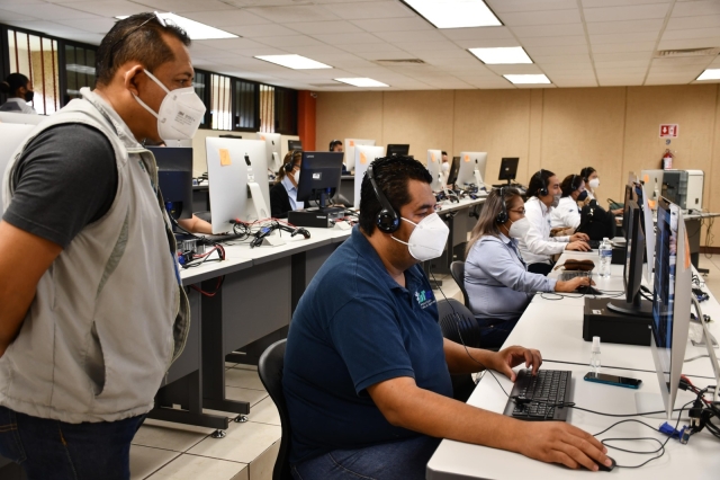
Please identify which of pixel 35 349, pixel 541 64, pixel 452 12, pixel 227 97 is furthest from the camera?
pixel 227 97

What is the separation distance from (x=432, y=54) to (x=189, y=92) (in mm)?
6819

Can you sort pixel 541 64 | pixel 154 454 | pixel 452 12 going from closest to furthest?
pixel 154 454 → pixel 452 12 → pixel 541 64

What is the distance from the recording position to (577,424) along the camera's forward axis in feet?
4.66

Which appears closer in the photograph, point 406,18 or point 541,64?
point 406,18

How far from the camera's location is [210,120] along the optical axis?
9.87 metres

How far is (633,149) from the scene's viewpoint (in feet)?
35.1

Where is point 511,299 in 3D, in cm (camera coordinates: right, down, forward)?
(74, 29, 316)

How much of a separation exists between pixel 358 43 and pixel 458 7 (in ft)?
6.06

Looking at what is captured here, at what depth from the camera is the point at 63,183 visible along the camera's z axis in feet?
3.38

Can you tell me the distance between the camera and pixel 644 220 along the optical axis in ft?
7.29

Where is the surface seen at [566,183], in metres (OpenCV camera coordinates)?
(1.94, -0.53, 6.06)

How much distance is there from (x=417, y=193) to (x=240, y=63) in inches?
310

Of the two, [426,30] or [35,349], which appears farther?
[426,30]

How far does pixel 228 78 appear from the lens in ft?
33.9

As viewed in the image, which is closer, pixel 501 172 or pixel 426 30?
pixel 426 30

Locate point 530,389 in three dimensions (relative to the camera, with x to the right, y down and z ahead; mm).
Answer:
(421, 368, 1592)

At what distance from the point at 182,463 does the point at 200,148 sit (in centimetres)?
451

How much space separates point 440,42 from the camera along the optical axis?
6.99 metres

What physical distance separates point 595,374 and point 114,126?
135cm

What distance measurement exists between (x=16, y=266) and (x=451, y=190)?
22.3 ft

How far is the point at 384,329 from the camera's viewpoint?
135cm

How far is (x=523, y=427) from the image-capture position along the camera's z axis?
1251mm
